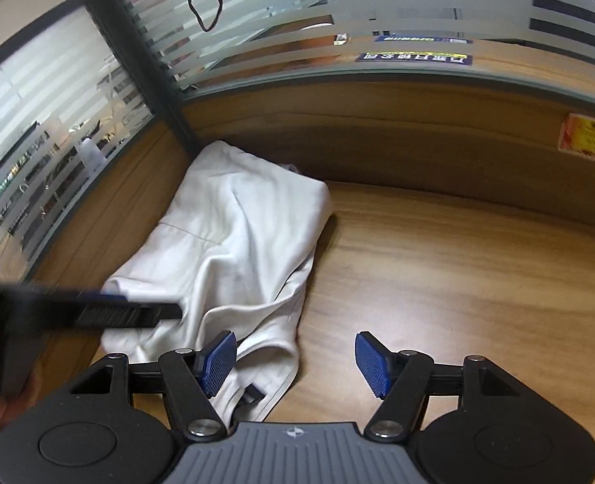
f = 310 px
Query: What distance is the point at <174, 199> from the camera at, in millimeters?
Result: Roughly 373 mm.
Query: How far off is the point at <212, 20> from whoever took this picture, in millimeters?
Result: Roughly 253 mm.
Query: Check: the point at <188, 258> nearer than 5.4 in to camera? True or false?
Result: False.
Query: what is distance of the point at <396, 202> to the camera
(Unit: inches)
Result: Roughly 12 in.
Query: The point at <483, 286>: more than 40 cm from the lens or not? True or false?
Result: False.
